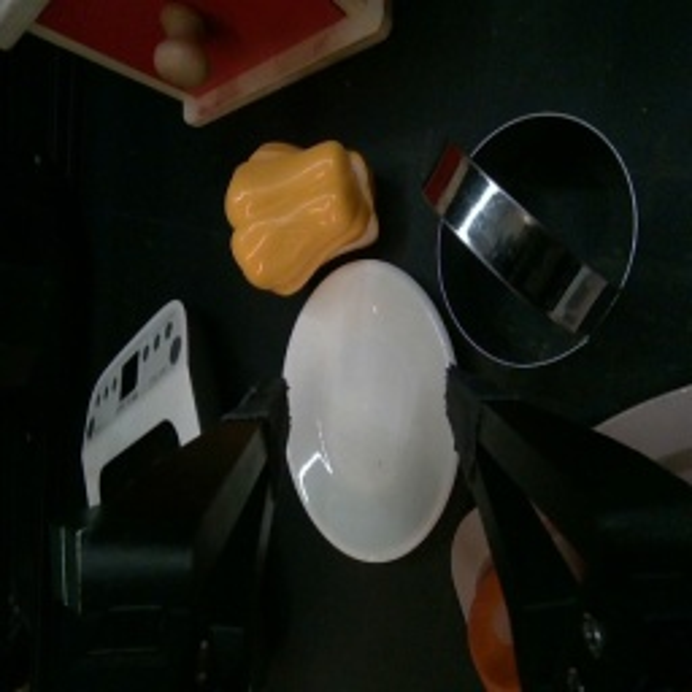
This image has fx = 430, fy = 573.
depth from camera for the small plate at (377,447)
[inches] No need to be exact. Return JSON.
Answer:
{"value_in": 7}
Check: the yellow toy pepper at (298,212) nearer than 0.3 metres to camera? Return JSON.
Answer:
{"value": true}
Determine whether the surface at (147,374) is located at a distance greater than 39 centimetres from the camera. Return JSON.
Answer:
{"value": false}
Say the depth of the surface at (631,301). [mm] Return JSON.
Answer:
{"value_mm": 134}
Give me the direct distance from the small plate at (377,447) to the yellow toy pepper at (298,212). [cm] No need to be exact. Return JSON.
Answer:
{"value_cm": 8}
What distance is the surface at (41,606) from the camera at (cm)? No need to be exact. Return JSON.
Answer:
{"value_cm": 45}
